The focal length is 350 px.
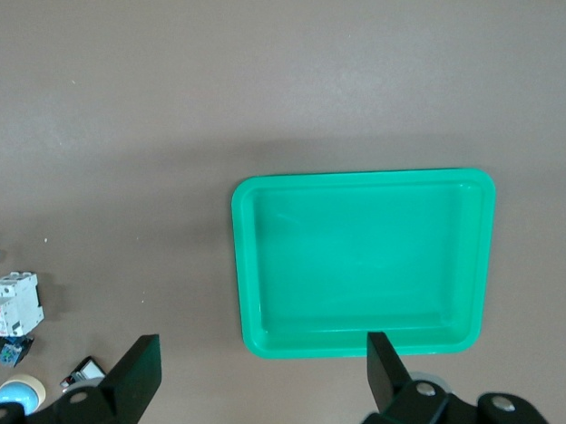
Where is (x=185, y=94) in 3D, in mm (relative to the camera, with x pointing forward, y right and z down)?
(437, -121, -146)

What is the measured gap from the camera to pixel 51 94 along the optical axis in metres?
0.441

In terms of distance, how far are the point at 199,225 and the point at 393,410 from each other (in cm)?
41.6

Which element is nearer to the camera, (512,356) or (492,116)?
(492,116)

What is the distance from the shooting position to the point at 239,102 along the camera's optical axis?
0.438 metres

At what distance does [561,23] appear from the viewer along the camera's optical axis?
40.5 cm

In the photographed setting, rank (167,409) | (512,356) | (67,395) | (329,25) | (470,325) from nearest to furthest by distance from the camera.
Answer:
(67,395), (329,25), (470,325), (512,356), (167,409)

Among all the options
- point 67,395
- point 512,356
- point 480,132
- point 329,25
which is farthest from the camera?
point 512,356

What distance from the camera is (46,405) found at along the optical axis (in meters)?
0.567

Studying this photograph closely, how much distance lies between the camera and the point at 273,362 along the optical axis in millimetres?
535

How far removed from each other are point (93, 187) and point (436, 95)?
45.9cm

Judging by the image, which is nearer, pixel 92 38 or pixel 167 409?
pixel 92 38

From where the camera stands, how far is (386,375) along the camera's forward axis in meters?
0.116

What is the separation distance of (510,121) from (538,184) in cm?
9.4

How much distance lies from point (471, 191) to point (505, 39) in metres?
0.184

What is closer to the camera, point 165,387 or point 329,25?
point 329,25

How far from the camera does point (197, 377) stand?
1.790ft

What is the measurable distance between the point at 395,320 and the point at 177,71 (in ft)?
1.482

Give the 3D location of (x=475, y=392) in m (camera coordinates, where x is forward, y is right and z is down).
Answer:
(0.540, 0.301, 0.283)

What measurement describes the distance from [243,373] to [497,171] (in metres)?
0.465

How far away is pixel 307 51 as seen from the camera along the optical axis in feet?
1.378

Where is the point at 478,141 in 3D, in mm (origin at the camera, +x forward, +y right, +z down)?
(442, 249, -90)

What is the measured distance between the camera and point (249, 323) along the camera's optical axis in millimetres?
495
